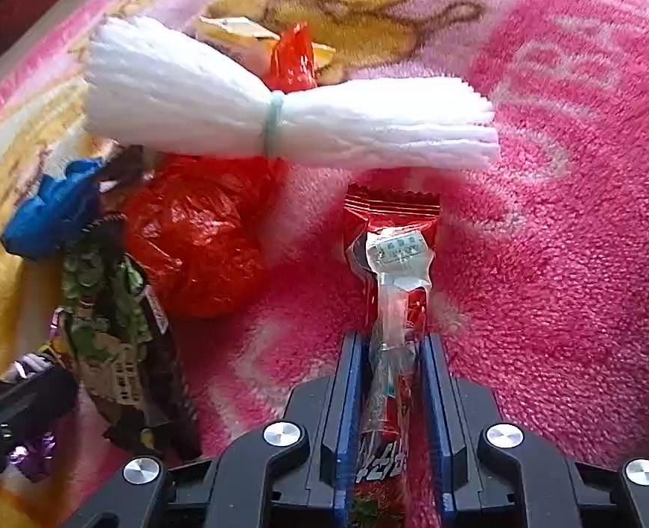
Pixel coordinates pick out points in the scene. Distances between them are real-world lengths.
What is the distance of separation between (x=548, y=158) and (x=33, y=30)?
4.596ft

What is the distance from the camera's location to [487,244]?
0.142m

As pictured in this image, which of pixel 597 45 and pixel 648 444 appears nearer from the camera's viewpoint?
pixel 648 444

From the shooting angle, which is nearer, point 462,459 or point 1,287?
point 462,459

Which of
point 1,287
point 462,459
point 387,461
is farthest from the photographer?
point 1,287

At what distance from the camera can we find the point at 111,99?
0.134m

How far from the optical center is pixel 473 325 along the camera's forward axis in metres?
0.131

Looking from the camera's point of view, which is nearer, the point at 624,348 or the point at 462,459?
the point at 462,459

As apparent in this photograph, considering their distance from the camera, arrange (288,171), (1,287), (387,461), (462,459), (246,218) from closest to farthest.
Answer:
(462,459), (387,461), (246,218), (288,171), (1,287)

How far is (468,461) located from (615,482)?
0.028m

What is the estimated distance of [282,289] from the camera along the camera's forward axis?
0.159 metres

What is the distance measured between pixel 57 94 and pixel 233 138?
0.384 metres

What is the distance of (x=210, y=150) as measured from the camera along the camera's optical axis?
0.149 metres

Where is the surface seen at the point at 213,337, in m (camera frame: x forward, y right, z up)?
(0.157, -0.039, -0.026)

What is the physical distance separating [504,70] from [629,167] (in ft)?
0.250

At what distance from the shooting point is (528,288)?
131 mm

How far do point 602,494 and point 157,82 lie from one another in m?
0.160

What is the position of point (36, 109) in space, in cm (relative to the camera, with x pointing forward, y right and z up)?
(41.1, -32.4, 16.0)

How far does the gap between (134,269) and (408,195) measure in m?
0.085

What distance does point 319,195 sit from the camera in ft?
0.581

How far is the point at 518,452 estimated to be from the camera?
0.071 metres

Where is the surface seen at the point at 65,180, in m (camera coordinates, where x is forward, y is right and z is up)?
(0.193, -0.126, 0.037)

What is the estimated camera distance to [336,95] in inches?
5.81
